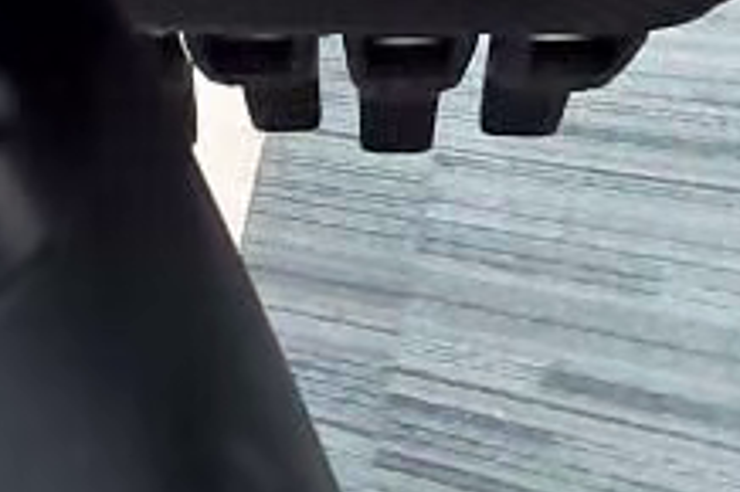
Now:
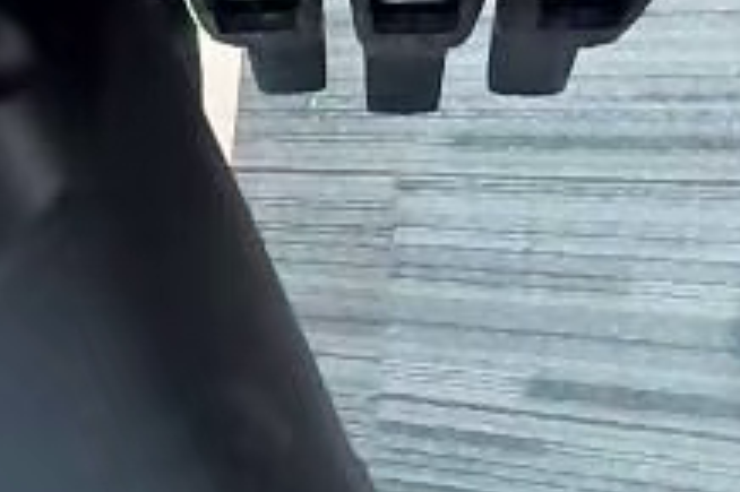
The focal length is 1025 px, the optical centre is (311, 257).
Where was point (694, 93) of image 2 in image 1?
out of view
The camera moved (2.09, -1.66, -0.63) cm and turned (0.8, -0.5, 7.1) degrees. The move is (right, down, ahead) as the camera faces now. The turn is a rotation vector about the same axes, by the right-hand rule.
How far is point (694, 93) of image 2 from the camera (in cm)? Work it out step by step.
Match in image 1: out of view, so can't triangulate
Depth ≈ 57.4 cm
